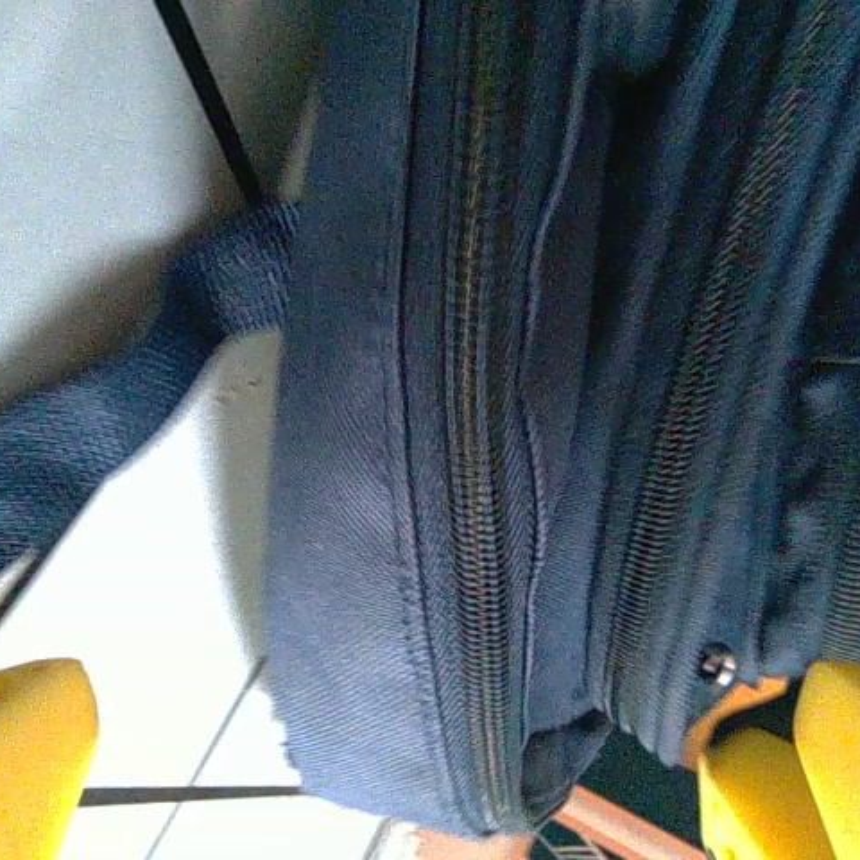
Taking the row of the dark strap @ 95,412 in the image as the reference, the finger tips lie below it.
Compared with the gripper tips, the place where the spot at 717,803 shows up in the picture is lower.
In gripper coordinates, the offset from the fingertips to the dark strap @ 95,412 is 5 centimeters left, 3 centimeters up and 2 centimeters forward.
